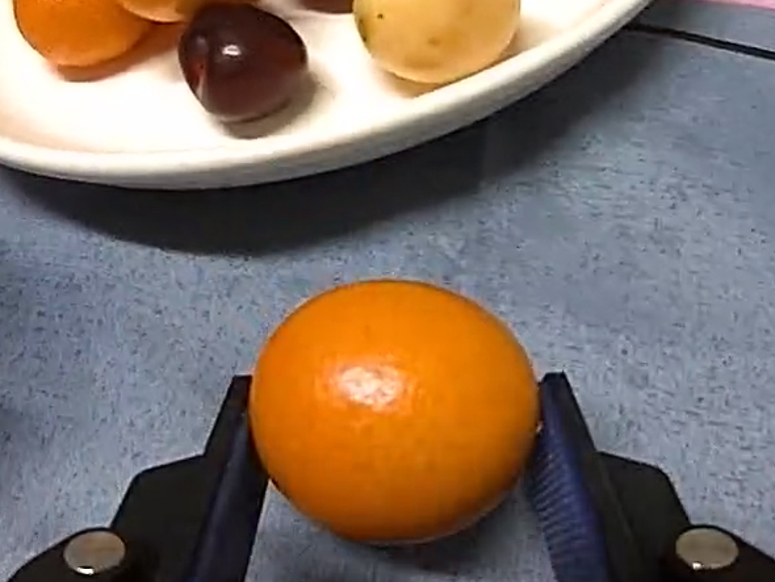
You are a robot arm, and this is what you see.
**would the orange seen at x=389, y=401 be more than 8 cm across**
No.

